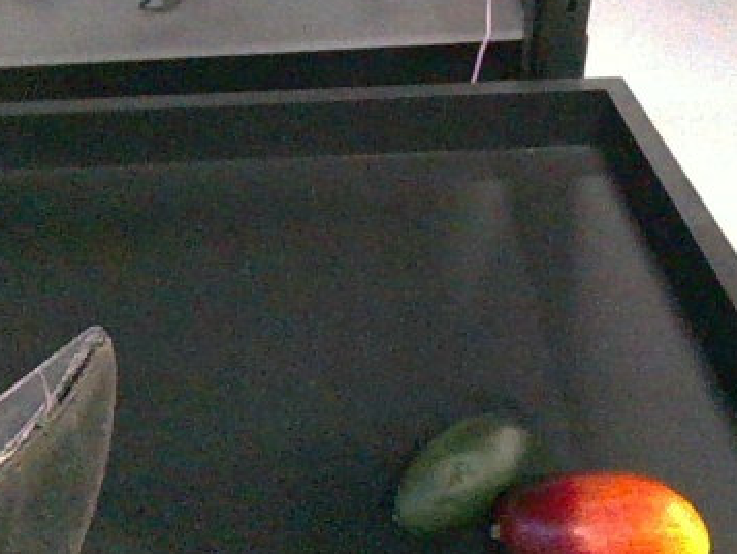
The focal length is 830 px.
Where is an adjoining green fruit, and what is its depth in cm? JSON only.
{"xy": [451, 488], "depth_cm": 49.4}
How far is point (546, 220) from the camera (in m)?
0.785
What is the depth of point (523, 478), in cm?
52.9
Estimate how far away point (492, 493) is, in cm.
49.9
